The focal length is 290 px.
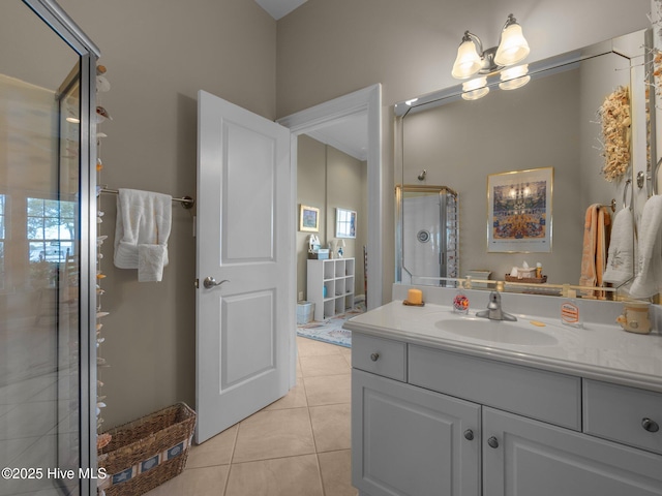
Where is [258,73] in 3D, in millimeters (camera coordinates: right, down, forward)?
(-554, -1324, 2234)

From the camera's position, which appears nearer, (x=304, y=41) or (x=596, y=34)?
(x=596, y=34)

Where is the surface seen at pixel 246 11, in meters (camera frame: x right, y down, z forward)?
(-0.61, -1.72, 2.14)

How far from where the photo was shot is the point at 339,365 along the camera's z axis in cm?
285

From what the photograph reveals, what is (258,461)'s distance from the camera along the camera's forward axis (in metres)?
1.59

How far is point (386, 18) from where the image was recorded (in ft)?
5.86

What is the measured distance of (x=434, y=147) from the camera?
161cm

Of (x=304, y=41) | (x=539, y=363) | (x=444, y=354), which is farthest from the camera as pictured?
(x=304, y=41)

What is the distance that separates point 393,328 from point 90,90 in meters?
1.36

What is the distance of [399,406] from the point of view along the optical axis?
1.11 m

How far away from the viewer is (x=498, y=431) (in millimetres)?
919

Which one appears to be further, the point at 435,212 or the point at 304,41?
the point at 304,41

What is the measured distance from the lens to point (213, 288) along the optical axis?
1.77 m

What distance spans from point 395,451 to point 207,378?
1153 millimetres

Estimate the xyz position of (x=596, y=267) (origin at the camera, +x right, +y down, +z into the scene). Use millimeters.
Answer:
(1089, 79, 1207)

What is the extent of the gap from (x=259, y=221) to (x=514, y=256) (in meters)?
1.53

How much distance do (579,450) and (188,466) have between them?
1730 mm

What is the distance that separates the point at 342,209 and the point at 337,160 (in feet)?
2.84

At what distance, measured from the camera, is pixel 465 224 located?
1.52 metres

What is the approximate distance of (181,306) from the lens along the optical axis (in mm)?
1797

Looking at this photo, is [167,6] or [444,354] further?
[167,6]

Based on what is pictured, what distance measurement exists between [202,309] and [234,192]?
0.74 metres

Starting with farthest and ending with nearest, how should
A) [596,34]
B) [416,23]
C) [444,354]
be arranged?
[416,23] → [596,34] → [444,354]
